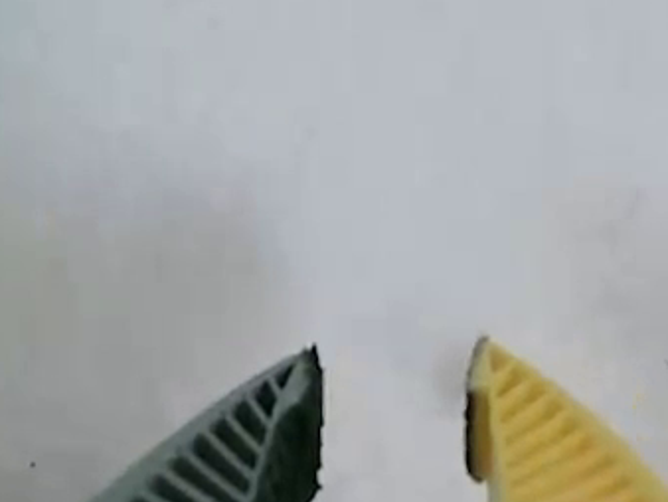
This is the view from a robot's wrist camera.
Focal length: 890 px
estimated 3D distance, the spot at pixel x=91, y=224 to the spot at pixel x=625, y=52 (inches):
5.2
the spot at pixel x=635, y=46–the spot at pixel x=12, y=419 distance (inches):
6.4
the spot at pixel x=172, y=218 z distance from camera (inches):
7.7
